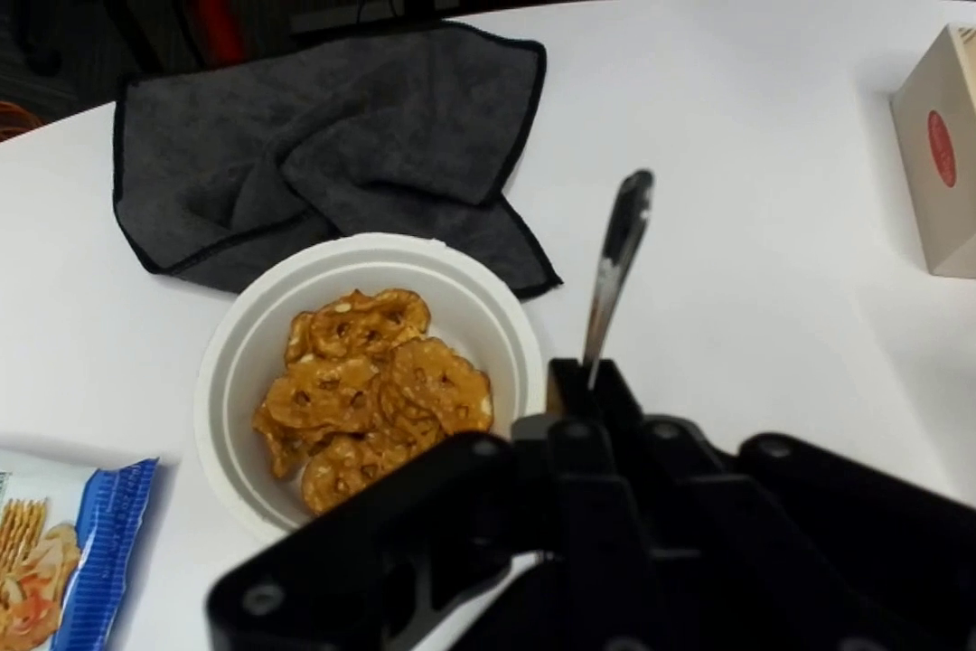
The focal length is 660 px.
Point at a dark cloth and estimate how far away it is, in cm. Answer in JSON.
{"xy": [326, 146], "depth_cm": 38.4}
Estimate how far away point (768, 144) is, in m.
0.418
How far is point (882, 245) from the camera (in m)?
0.384
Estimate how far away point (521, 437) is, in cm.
13.8
